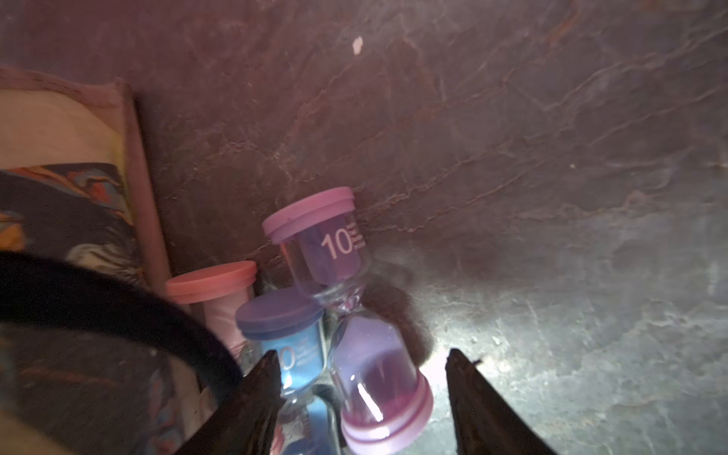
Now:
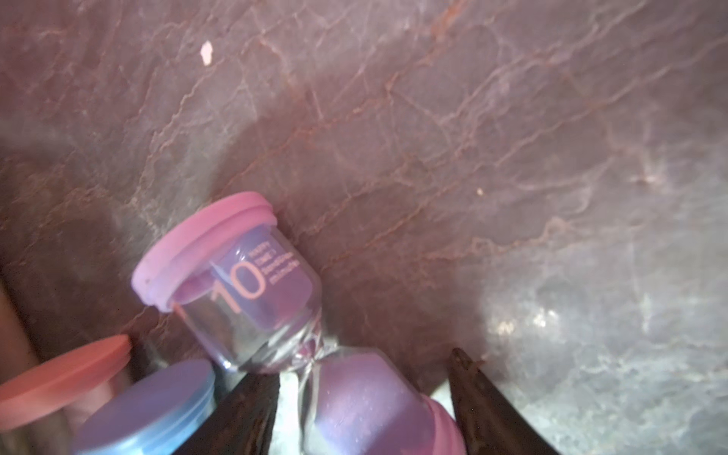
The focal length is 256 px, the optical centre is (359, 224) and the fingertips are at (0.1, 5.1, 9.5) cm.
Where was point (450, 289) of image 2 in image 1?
[536, 244]
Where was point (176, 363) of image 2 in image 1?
[287, 287]
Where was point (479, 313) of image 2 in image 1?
[560, 266]
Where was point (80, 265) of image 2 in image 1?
[221, 202]
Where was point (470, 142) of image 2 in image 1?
[569, 126]
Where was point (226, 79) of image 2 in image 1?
[370, 66]
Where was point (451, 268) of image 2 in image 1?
[539, 227]
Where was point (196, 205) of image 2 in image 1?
[327, 162]
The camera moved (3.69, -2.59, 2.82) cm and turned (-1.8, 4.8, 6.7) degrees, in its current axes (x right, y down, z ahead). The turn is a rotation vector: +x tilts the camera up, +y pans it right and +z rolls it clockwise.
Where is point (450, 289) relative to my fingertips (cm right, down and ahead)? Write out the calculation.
In image 1: (536, 244)
Lens distortion: small
Corrected for the turn = (536, 244) rotated by (1.8, -4.8, -6.7) degrees = (506, 217)
Parallax in y = 217 - 289 = -72 px
Pixels from centre = 217 - 224 = -7 px
Depth = (focal length × move down - pixels from centre × move ahead) / parallax = (256 × (-2.59) - (-7) × 2.82) / (-72) = (-663.04 - (-19.74)) / (-72) = -643.3 / (-72) = 8.9 cm
Right of the camera ≈ 3.2 cm
Down from the camera ≈ 2.1 cm
Offset = (right, down, depth) - fingertips = (3.2, 2.1, 8.9) - (0.1, 5.1, 9.5) = (3.1, -3.0, -0.6) cm
If I closed now, would that point be between the fingertips? no
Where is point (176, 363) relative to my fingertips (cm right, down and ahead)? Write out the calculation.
In image 1: (287, 287)
Lens distortion: small
Corrected for the turn = (287, 287) rotated by (1.8, -4.8, -6.7) degrees = (272, 289)
Parallax in x = 272 - 176 = 96 px
Pixels from centre = 272 - 359 = -87 px
Depth = (focal length × move right - pixels from centre × move ahead) / parallax = (256 × 3.69 - (-87) × 2.82) / 96 = (944.64 - (-245.34)) / 96 = 1189.98 / 96 = 12.4 cm
Right of the camera ≈ -8.9 cm
Down from the camera ≈ 6.3 cm
Offset = (right, down, depth) - fingertips = (-8.9, 6.3, 12.4) - (0.1, 5.1, 9.5) = (-9.0, 1.2, 2.9) cm
If I closed now, would that point be between the fingertips? no
